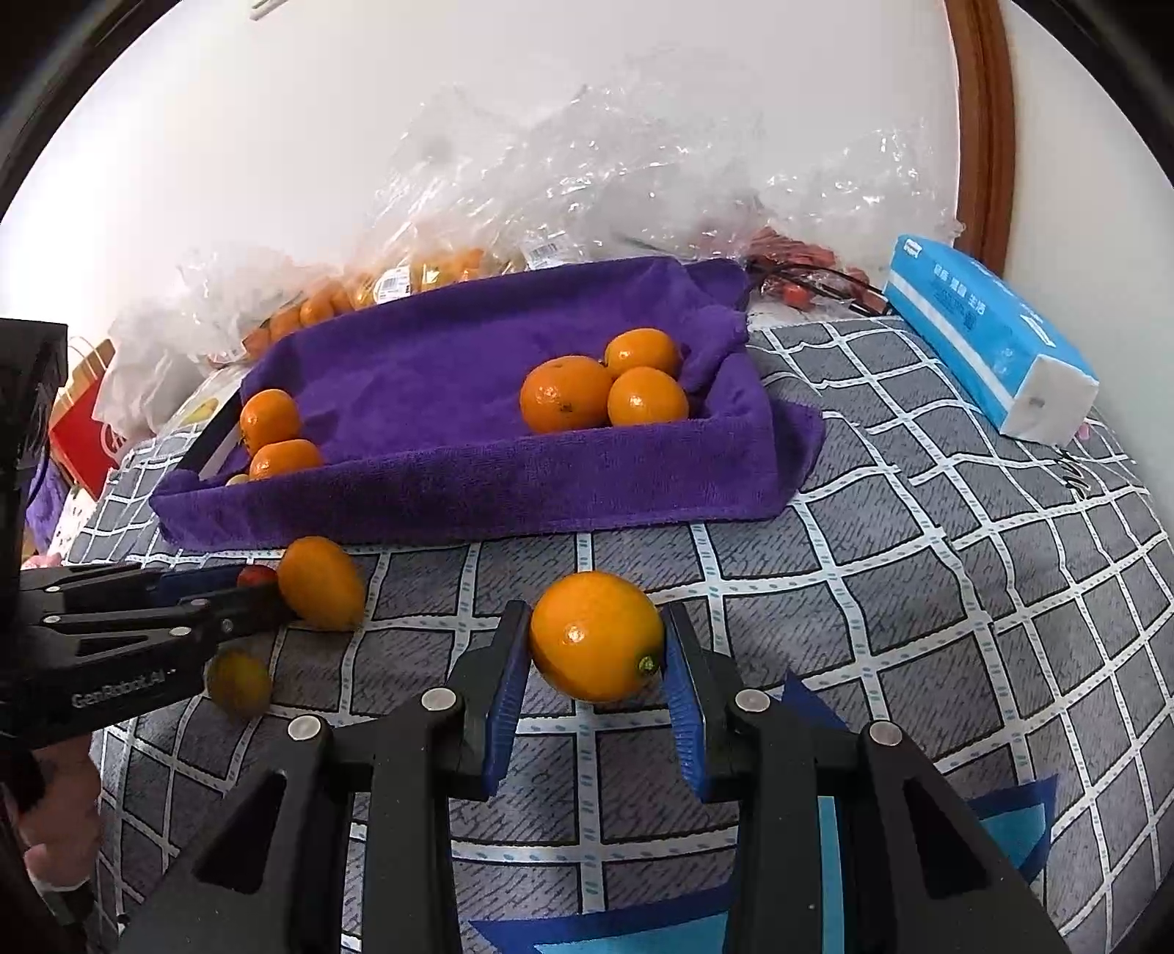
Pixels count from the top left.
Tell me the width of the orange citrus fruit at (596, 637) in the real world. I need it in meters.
0.032 m
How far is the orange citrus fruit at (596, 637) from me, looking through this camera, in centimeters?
9.8 cm
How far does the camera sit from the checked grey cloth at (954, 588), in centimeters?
11.3 cm
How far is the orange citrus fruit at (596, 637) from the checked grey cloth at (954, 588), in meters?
0.120 m
